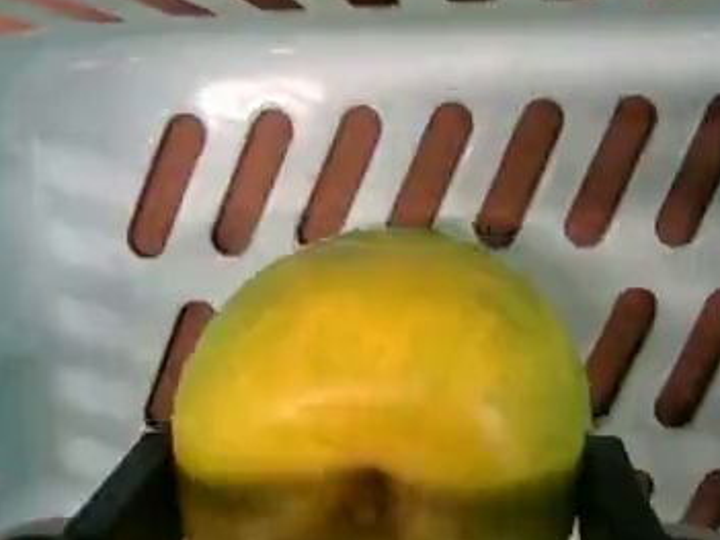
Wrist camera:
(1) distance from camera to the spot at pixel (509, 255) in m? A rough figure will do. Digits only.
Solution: 0.19
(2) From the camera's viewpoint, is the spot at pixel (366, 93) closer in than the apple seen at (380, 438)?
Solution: no
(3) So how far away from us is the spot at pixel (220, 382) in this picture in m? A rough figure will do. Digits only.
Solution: 0.13
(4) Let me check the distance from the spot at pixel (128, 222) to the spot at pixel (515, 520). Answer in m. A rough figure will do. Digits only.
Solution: 0.12
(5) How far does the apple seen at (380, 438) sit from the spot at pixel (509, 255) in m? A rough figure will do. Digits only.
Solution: 0.08
